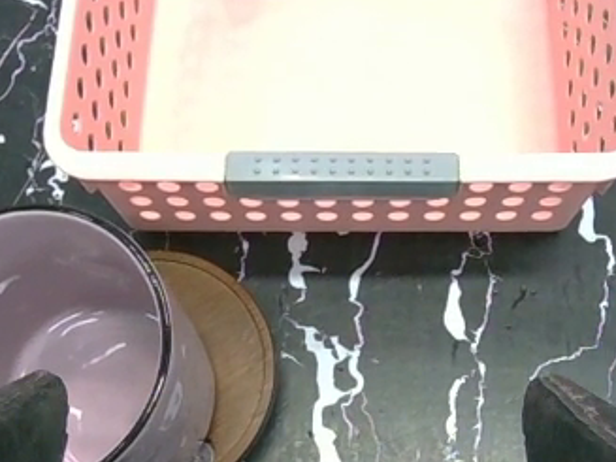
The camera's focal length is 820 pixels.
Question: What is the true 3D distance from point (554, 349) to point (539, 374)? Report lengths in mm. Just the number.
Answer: 13

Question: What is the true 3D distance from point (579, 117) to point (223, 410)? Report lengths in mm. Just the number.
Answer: 188

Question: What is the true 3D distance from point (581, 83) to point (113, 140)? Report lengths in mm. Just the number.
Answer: 195

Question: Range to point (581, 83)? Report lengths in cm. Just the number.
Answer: 34

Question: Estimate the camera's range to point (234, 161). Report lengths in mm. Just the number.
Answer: 281

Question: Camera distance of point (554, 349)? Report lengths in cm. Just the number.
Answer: 34

